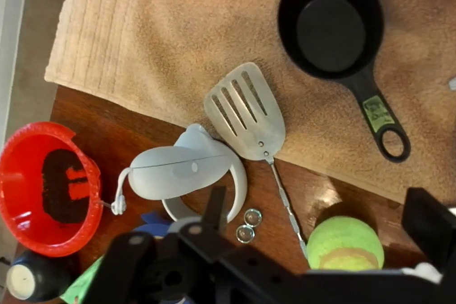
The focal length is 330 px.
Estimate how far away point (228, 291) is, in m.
0.095
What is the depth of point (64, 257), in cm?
39.9
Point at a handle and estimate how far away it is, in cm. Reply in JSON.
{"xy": [365, 90], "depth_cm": 26.5}
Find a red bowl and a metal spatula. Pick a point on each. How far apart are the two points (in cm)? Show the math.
Red bowl: at (2, 189), depth ~ 38.1 cm
Metal spatula: at (249, 112), depth ~ 31.5 cm
Gap in the image plane ~ 29.6 cm
Depth gap = 38.1 - 31.5 = 6.6 cm
Straight-line distance = sqrt(gap in the image plane**2 + depth gap**2) = sqrt(29.6**2 + 6.6**2) = 30.3 cm
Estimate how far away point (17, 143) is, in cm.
37.3
